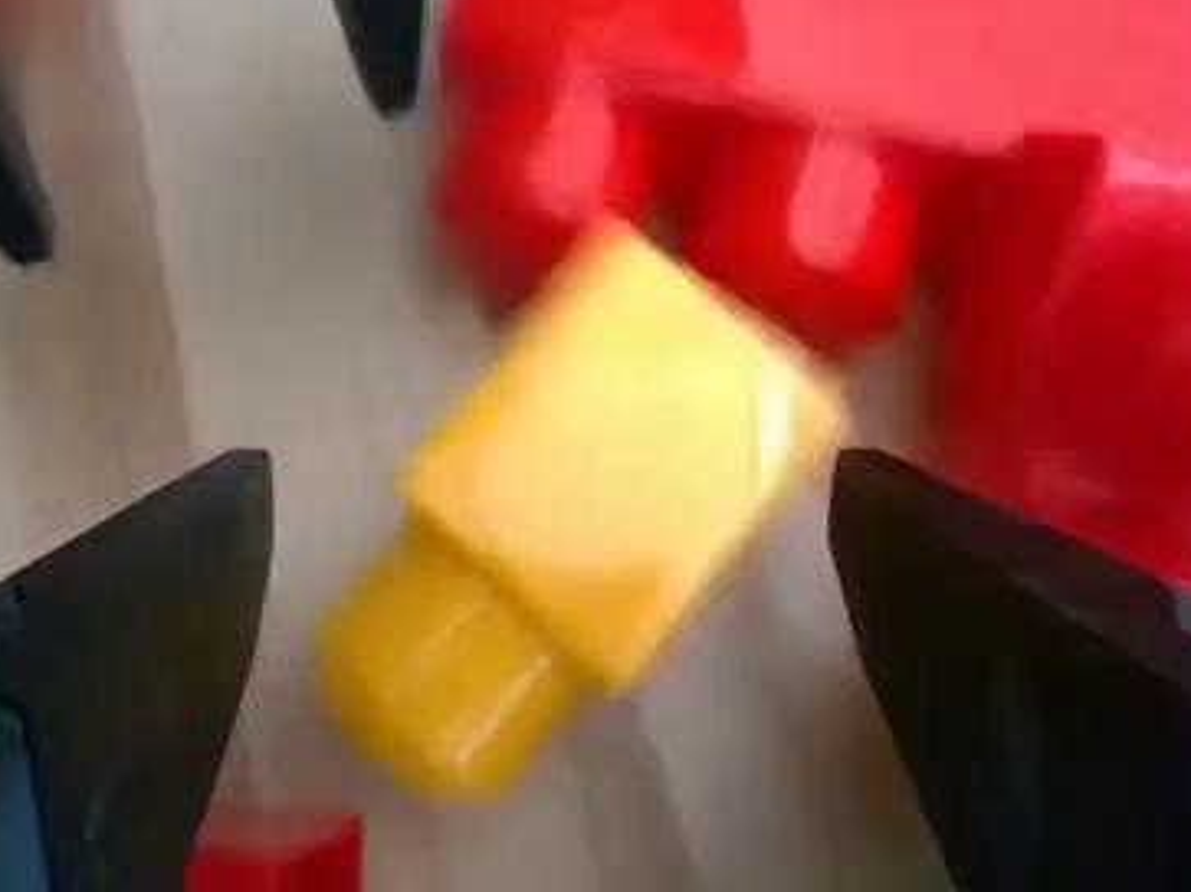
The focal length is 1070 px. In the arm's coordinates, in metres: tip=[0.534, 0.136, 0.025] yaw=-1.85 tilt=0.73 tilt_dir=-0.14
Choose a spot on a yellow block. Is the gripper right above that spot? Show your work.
Yellow block: at (595, 483)
Where the gripper would land: (556, 490)
Offset right in the picture ≈ 0.004 m
Offset up in the picture ≈ -0.001 m
Picture right, in the arm's axes = (cos(yaw), sin(yaw)) = (cos(-1.85), sin(-1.85)) = (-0.276, -0.961)
Picture up, in the arm's axes = (-sin(yaw), cos(yaw)) = (0.961, -0.276)
Move = offset right × picture right + offset up × picture up = 0.004 × (-0.276, -0.961) + (-0.001) × (0.961, -0.276) = (-0.002, -0.004) m
New position = tip + move = (0.534, 0.136) + (-0.002, -0.004) = (0.532, 0.132) m
Length of the move = √((-0.002)² + (-0.004)²) = 0.004 m
Lined up (within 0.02 m)? 0.004 < 0.02, so yes
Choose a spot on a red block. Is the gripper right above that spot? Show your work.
Red block: at (267, 847)
Where the gripper would land: (556, 490)
Offset right in the picture ≈ -0.034 m
Offset up in the picture ≈ -0.036 m
Picture right, in the arm's axes = (cos(yaw), sin(yaw)) = (cos(-1.85), sin(-1.85)) = (-0.276, -0.961)
Picture up, in the arm's axes = (-sin(yaw), cos(yaw)) = (0.961, -0.276)
Move = offset right × picture right + offset up × picture up = -0.034 × (-0.276, -0.961) + (-0.036) × (0.961, -0.276) = (-0.025, 0.043) m
New position = tip + move = (0.534, 0.136) + (-0.025, 0.043) = (0.509, 0.179) m
Length of the move = √((-0.025)² + 0.043²) = 0.050 m
Lined up (within 0.02 m)? 0.050 ≥ 0.02, so no
